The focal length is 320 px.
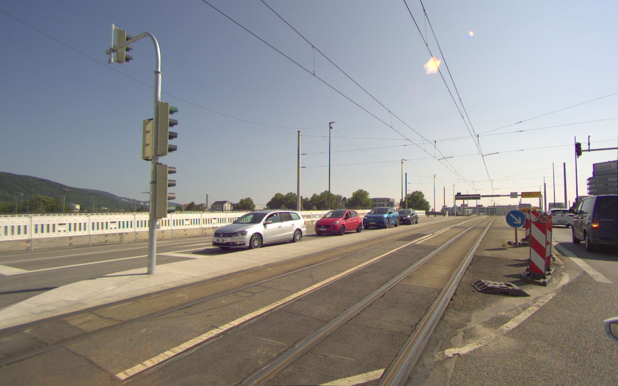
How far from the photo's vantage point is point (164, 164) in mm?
6956

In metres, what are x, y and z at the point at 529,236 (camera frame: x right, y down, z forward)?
(4.60, 0.84, 6.69)

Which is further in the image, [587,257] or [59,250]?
[59,250]

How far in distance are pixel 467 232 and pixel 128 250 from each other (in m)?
15.7

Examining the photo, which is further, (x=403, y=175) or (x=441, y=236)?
(x=403, y=175)

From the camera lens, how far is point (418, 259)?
28.2ft

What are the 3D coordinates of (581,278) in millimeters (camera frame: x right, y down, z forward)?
(5685, 1679, 6680)

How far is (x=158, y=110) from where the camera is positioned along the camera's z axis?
6956 millimetres

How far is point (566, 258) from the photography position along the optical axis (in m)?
9.07

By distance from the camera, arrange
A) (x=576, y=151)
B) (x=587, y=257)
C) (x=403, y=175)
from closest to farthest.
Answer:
1. (x=587, y=257)
2. (x=576, y=151)
3. (x=403, y=175)

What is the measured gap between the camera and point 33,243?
13.4 m

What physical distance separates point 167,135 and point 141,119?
68cm

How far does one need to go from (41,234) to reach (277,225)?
10385 mm

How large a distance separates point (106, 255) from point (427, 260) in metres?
10.6

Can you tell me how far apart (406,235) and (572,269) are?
7.77m

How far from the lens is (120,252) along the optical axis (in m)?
11.9

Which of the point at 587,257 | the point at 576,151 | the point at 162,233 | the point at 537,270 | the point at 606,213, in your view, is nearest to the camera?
the point at 537,270

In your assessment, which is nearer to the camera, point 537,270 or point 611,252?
point 537,270

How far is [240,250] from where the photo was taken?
1028 cm

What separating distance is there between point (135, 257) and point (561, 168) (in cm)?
7018

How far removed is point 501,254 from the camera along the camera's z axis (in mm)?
9385

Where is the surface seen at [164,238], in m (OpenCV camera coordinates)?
(-8.27, 2.34, 17.83)

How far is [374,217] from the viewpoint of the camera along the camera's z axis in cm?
2375
